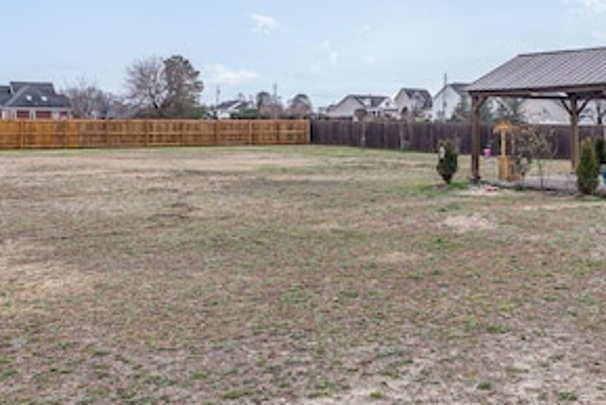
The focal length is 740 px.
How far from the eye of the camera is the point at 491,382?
437 cm

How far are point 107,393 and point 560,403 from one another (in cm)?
255

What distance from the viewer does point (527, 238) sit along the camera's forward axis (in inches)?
376

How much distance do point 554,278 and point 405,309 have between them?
1871 mm

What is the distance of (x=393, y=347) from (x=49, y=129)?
39.8m

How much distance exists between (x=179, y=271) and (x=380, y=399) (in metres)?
4.23

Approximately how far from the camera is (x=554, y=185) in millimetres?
15913

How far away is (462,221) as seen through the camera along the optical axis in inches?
443

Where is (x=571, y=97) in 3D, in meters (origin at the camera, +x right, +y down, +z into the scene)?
(6.69, -2.60, 17.62)

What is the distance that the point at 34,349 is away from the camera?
5.53 metres

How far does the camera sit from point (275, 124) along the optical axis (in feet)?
151

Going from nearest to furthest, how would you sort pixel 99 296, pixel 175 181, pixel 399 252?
1. pixel 99 296
2. pixel 399 252
3. pixel 175 181

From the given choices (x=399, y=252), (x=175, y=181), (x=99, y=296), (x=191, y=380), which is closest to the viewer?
(x=191, y=380)

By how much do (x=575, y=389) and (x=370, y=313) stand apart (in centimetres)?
215

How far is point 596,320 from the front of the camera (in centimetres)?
556

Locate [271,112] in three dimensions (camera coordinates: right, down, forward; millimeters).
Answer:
(-2290, -7059, 58349)

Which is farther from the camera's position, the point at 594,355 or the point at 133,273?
the point at 133,273

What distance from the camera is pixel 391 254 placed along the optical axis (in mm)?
8630

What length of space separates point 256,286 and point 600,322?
3.20m

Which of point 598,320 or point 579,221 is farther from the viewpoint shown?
point 579,221

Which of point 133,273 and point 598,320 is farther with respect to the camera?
point 133,273

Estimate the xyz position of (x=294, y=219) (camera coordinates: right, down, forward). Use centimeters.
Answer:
(-9, 25, 1192)

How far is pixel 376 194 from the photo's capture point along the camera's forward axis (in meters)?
15.7
